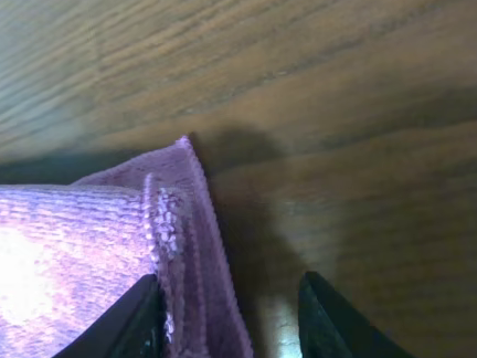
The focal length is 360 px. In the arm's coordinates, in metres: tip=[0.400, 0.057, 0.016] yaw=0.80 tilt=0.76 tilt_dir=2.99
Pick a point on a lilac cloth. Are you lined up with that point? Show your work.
Lilac cloth: at (9, 261)
Going straight down, the gripper lands at: (262, 288)
Gap right in the image ≈ -0.103 m
Gap up in the image ≈ 0.004 m
Image right, in the arm's axes = (cos(yaw), sin(yaw)) = (cos(0.80), sin(0.80)) = (0.697, 0.717)
Image up, in the arm's axes = (-sin(yaw), cos(yaw)) = (-0.717, 0.697)
Move = gap right * image right + gap up * image up = -0.103 * (0.697, 0.717) + 0.004 * (-0.717, 0.697) = (-0.075, -0.071) m
Target = tip + move = (0.400, 0.057) + (-0.075, -0.071) = (0.325, -0.014) m
Length of the move = sqrt((-0.075)^2 + (-0.071)^2) = 0.103 m
Lined up (within 0.02 m)? 0.103 >= 0.02, so no
